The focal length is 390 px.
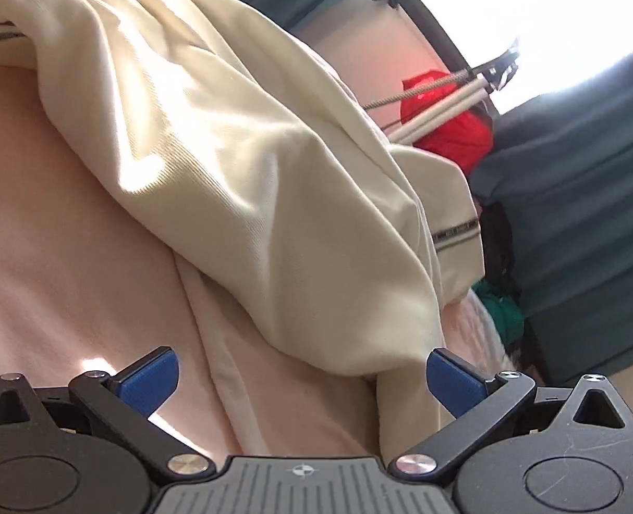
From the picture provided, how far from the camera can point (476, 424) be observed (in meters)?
0.074

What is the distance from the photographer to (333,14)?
1.513m

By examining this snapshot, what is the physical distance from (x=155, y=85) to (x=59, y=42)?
5.8cm

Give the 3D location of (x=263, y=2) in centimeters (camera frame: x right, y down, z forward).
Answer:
(-22.9, -113.4, 145.0)

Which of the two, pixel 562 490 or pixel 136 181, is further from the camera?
pixel 136 181

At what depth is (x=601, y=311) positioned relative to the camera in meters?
1.592

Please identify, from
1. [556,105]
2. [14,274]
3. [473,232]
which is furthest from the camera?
[556,105]

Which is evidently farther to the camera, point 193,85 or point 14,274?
point 193,85

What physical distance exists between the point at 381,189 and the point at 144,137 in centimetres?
23.1

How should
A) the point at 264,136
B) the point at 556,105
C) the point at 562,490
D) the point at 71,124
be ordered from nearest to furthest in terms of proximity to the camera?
the point at 562,490, the point at 71,124, the point at 264,136, the point at 556,105

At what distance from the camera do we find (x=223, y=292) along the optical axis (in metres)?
0.217

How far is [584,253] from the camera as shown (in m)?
1.511

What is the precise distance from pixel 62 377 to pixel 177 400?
0.058m

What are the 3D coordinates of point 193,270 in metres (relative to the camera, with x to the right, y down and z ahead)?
(-0.066, 0.007, 0.203)

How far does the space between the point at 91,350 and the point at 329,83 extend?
0.304 meters

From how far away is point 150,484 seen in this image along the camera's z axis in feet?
0.177

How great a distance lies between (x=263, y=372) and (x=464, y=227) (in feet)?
1.451

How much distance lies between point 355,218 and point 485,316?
1.870 ft

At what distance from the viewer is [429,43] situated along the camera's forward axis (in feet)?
4.815

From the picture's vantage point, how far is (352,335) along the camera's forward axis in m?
0.245

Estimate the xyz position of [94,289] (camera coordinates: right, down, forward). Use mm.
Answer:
(-99, 14, 152)

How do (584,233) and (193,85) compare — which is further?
(584,233)

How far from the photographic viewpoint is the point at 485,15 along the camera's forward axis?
4.602ft
